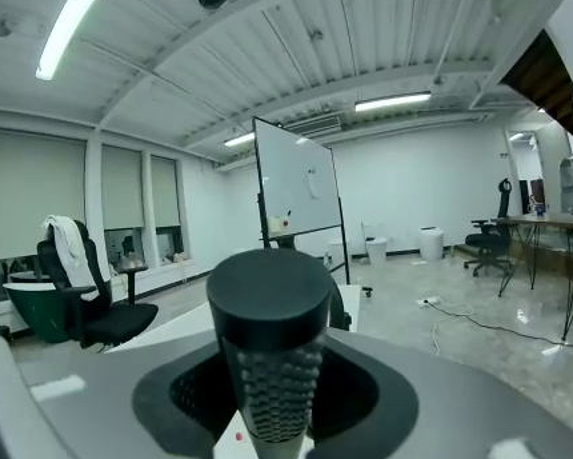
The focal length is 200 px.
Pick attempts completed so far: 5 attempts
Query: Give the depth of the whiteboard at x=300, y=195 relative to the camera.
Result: around 166 cm
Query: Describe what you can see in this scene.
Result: A dark cylindrical object with a textured lower part stands in the foreground, in front of a freestanding board on a black frame. Behind it is a bright room with white walls, windows with blinds on the left and office chairs on both sides. A table with thin legs is on the right, and a power strip with cables lies on the floor.
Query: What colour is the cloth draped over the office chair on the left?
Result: White
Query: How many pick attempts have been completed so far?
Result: 5 pick attempts have been completed so far.
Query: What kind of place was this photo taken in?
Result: An indoor office or workshop space
